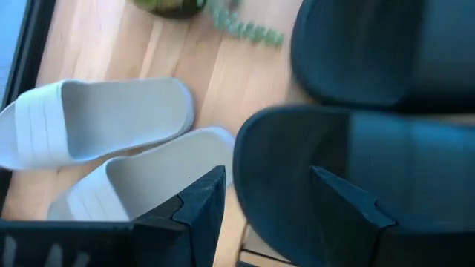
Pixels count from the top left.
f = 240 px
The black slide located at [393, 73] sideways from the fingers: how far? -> Right by 13cm.
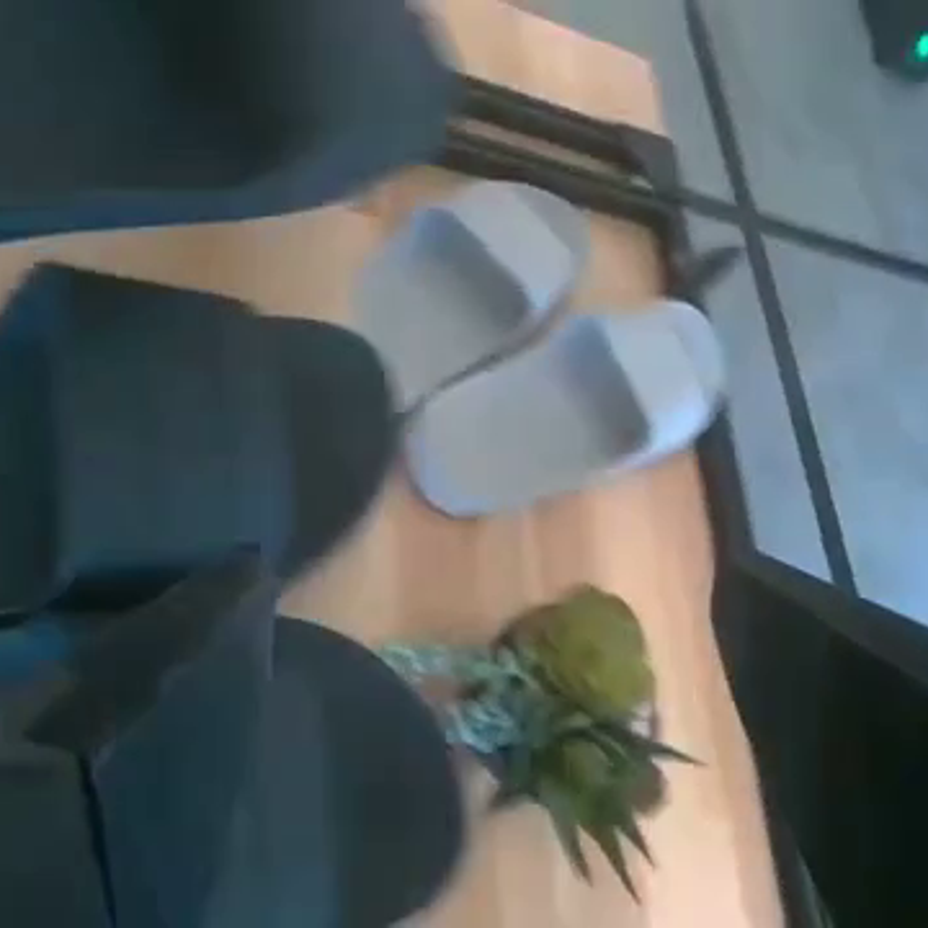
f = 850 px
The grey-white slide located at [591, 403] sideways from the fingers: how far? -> Right by 10cm.
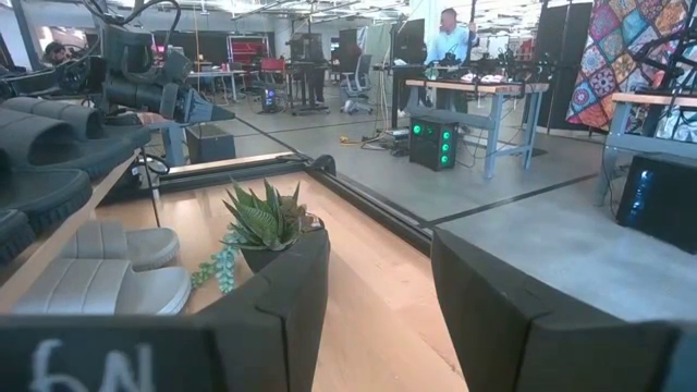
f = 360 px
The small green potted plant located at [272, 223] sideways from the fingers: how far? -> Left by 9cm.
